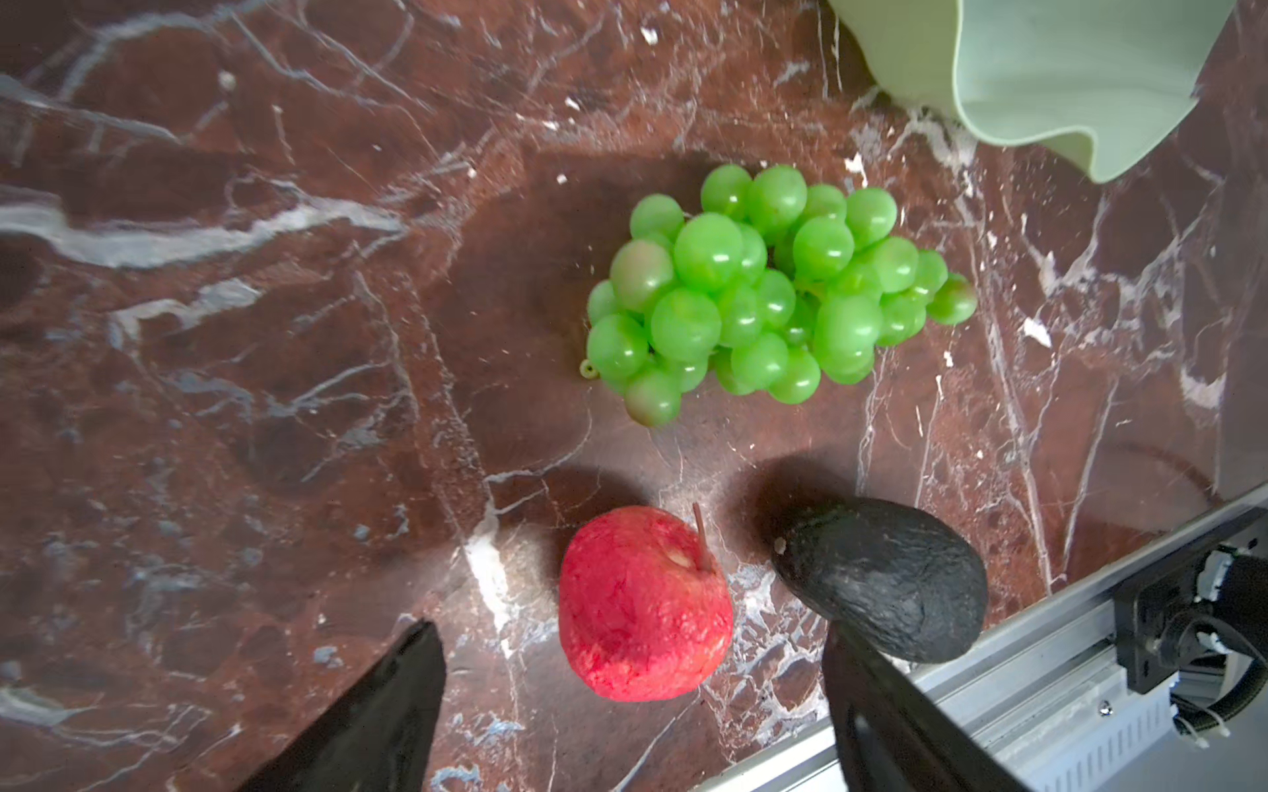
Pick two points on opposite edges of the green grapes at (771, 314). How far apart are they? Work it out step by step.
Real size ~ 8.2 cm
Endpoints: (717, 167), (803, 402)
Size in the image = sqrt((803 - 717)**2 + (402 - 167)**2) = 250 px
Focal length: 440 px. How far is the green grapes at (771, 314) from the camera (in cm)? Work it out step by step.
Distance from the camera = focal length * real size / size in the image = 440 * 8.2 / 250 = 14.4 cm
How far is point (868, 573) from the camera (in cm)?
15.9
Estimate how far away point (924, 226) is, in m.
0.22
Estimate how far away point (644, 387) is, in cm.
13.5
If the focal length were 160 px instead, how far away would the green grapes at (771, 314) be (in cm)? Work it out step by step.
Distance from the camera = focal length * real size / size in the image = 160 * 8.2 / 250 = 5.2 cm
